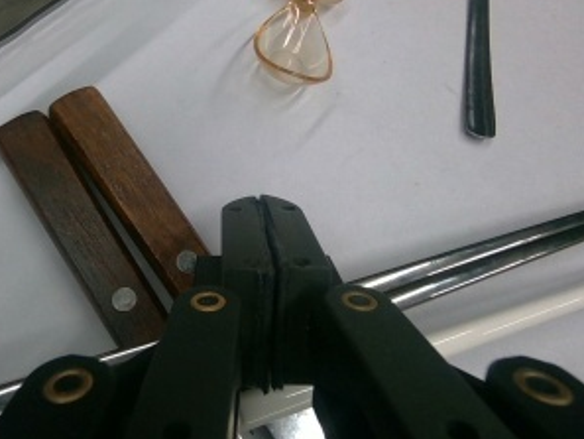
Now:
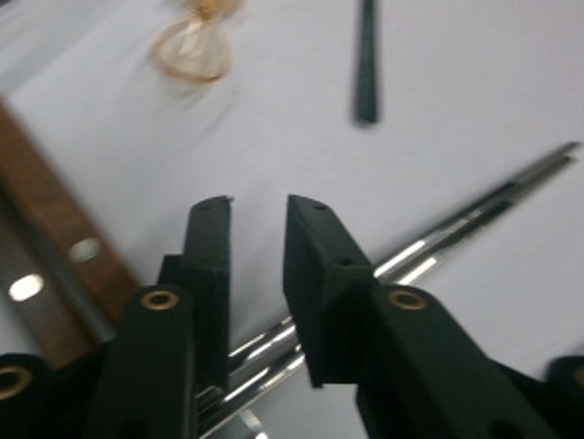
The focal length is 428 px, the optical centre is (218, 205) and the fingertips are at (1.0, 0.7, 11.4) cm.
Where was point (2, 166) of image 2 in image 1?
[97, 164]
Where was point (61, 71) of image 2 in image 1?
[150, 61]
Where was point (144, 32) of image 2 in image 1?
[237, 22]
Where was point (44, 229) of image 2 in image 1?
[140, 236]
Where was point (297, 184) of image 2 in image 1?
[405, 198]
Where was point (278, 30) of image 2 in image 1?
[381, 27]
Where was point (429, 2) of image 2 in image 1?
[545, 3]
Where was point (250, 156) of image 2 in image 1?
[354, 165]
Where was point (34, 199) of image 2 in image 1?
[130, 202]
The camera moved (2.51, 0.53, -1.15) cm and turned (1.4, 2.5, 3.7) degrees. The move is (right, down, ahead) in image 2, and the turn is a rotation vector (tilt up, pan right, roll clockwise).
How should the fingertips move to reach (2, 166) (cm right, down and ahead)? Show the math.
Same point in image 1: (97, 164)
Lens distortion: small
Corrected for the turn = (97, 164) rotated by (-1.4, -2.5, -3.7) degrees = (75, 183)
Parallax in x = 75 − 2 = 73 px
Pixels from centre = 75 − 218 = -143 px
Depth = (focal length × move right − pixels from centre × move ahead) / parallax = (428 × 2.51 − (-143) × (-1.15)) / 73 = (1074.28 − 164.45) / 73 = 909.83 / 73 = 12.5 cm
Right of the camera = (x − centre x) × depth / focal length = (2 − 218) × 12.5 / 428 = -6.3 cm
Down from the camera = (y − centre y) × depth / focal length = (166 − 205) × 12.5 / 428 = -1.1 cm
Offset = (right, down, depth) − fingertips = (-6.3, -1.1, 12.5) − (1.0, 0.7, 11.4) = (-7.3, -1.8, 1.1) cm
Would closing now pinch that exact spot? no
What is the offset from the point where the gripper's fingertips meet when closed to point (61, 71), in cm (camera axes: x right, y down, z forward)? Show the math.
Same point in image 1: (150, 61)
Lens distortion: small
Corrected for the turn = (150, 61) rotated by (-1.4, -2.5, -3.7) degrees = (122, 77)
Parallax in x = 122 − 61 = 61 px
Pixels from centre = 122 − 218 = -96 px
Depth = (focal length × move right − pixels from centre × move ahead) / parallax = (428 × 2.51 − (-96) × (-1.15)) / 61 = (1074.28 − 110.4) / 61 = 963.88 / 61 = 15.8 cm
Right of the camera = (x − centre x) × depth / focal length = (61 − 218) × 15.8 / 428 = -5.8 cm
Down from the camera = (y − centre y) × depth / focal length = (71 − 205) × 15.8 / 428 = -4.9 cm
Offset = (right, down, depth) − fingertips = (-5.8, -4.9, 15.8) − (1.0, 0.7, 11.4) = (-6.8, -5.6, 4.4) cm
Would closing now pinch that exact spot? no
